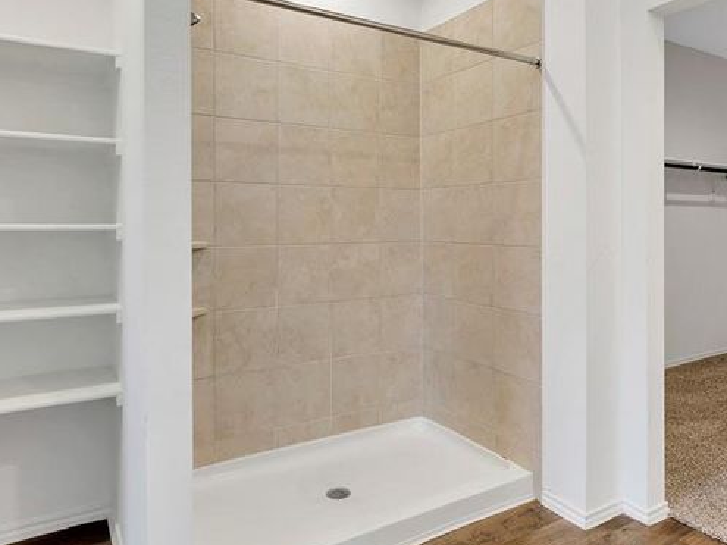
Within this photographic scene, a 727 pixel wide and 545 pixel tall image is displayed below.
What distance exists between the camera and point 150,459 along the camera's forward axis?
1.52 meters

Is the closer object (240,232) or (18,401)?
(18,401)

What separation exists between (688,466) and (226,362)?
2194mm

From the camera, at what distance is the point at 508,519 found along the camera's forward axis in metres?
2.31

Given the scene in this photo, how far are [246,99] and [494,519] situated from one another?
6.80 feet

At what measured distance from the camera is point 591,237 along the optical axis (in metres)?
2.19

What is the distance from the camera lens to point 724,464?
8.81ft

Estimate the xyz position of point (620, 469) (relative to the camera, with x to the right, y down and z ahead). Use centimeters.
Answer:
(105, 79, 234)

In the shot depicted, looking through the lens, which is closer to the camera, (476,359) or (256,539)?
(256,539)

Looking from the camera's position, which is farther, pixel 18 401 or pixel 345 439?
pixel 345 439

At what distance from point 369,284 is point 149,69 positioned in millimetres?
1737

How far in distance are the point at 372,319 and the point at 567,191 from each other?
1.22 m

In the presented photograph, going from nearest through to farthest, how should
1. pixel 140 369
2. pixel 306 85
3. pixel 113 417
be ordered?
pixel 140 369, pixel 113 417, pixel 306 85

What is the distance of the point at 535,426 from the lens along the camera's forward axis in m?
2.46

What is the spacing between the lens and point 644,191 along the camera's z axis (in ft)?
7.14

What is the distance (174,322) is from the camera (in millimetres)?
1501

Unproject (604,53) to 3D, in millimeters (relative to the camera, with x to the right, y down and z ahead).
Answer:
(963, -877, 2164)

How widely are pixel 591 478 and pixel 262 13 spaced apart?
2438 mm

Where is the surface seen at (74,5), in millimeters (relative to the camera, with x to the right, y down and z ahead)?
(-1124, -1047, 2153)

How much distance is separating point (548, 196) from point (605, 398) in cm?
85

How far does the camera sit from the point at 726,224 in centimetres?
466

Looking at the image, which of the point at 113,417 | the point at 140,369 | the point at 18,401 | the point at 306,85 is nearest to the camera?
the point at 140,369

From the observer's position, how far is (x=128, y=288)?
1774 mm
